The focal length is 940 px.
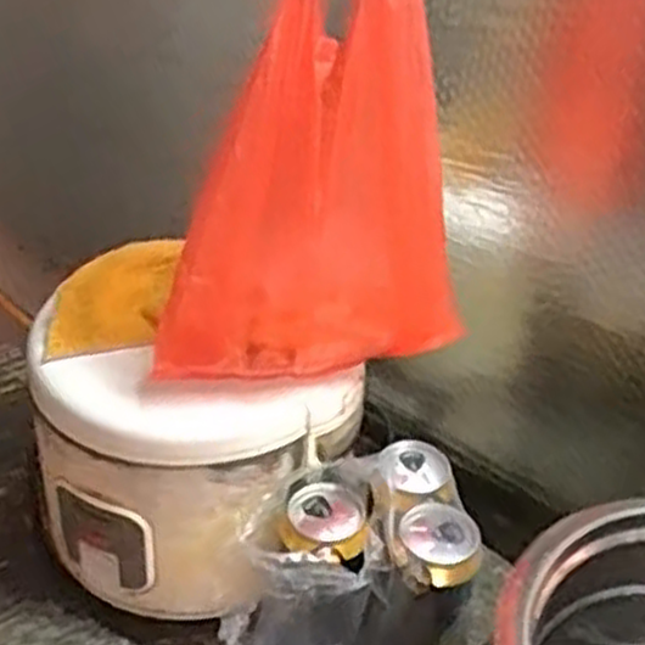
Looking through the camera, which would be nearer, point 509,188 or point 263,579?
point 263,579

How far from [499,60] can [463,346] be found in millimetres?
279

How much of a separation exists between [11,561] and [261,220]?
0.441 meters

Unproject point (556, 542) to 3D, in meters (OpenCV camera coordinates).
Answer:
(0.140, 0.131, 0.564)

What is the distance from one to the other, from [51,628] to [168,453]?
0.775 feet

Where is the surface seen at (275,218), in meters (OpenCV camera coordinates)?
(-0.029, -0.064, 0.575)

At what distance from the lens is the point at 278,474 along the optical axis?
68.9 centimetres

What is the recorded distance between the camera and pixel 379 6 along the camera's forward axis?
0.528 meters

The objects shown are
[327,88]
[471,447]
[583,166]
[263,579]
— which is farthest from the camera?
[471,447]

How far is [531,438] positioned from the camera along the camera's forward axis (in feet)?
2.921

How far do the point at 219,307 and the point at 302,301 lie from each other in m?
0.056

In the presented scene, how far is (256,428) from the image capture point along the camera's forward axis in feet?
2.169

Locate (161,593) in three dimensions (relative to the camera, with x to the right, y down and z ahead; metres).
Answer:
(-0.125, 0.209, 0.733)

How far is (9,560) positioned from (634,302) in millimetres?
575

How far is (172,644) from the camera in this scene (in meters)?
0.771

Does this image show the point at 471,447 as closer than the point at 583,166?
No

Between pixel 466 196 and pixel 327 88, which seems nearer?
pixel 327 88

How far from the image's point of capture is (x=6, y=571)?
822 mm

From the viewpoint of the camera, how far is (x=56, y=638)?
772mm

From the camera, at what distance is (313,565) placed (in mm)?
649

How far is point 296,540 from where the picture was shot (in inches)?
26.05

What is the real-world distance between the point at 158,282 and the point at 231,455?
0.493 ft

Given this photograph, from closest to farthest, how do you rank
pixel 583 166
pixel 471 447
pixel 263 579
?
pixel 263 579 < pixel 583 166 < pixel 471 447
